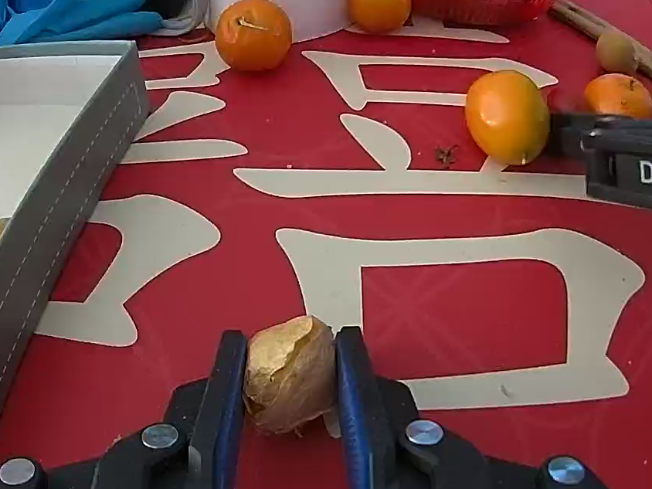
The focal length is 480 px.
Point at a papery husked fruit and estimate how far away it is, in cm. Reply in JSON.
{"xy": [290, 373], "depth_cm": 10.0}
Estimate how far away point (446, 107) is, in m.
0.20
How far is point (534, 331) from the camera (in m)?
0.13
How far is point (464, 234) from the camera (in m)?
0.15
